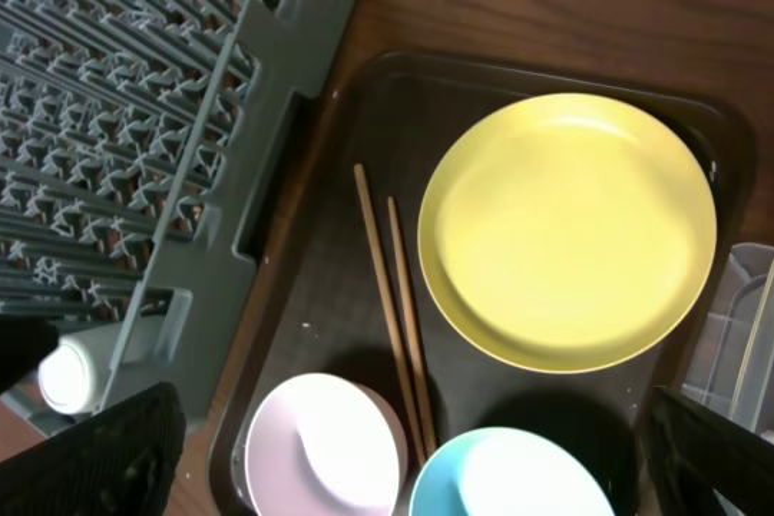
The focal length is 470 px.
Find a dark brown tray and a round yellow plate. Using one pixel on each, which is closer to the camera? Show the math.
Dark brown tray: pixel (419, 98), depth ≈ 37.8 cm
Round yellow plate: pixel (569, 221), depth ≈ 31.7 cm
Depths: 31.7 < 37.8
Answer: round yellow plate
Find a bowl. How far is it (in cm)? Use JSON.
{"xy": [327, 446], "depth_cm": 35.3}
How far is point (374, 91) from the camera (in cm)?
39.5
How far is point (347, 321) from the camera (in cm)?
36.9
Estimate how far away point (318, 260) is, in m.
0.388
